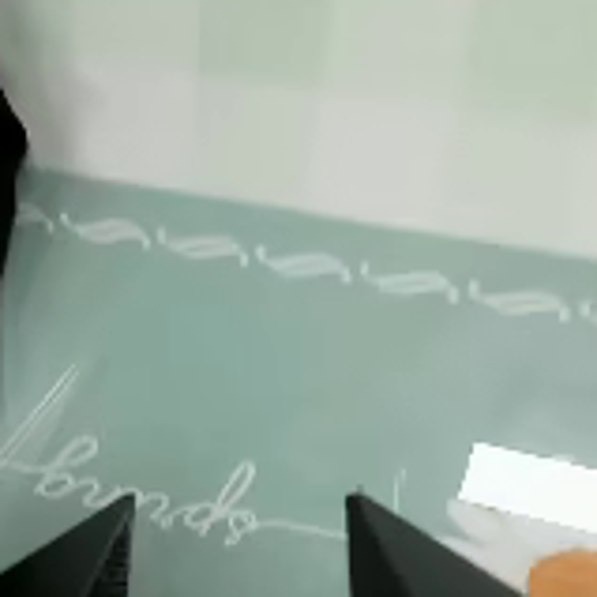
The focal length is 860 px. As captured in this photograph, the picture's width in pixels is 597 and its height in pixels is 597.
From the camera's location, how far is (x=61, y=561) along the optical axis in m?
0.15

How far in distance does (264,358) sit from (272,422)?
2.9 cm

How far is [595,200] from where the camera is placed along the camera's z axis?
10.81 inches

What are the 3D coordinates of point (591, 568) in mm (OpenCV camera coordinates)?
(113, 105, 337)

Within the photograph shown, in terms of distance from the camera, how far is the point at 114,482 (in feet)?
1.20

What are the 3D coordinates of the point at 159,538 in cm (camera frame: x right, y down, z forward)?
(-6.2, 10.8, 37.8)

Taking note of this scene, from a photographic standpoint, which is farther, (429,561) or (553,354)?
(553,354)

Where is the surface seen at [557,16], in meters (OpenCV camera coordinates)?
(0.071, -0.078, 0.252)

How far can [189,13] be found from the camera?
10.45 inches

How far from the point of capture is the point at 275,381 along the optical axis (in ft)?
1.06

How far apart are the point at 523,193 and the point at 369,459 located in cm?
12.0

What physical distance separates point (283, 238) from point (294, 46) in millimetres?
63

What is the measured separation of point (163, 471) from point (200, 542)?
42 mm

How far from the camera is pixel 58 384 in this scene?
0.34 m

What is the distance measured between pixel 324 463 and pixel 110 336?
98 mm

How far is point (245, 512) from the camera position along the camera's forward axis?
14.16 inches

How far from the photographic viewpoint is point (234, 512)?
36.1 cm

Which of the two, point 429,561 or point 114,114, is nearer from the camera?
point 429,561

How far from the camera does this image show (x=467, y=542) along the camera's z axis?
0.35 metres

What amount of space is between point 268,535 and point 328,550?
26mm
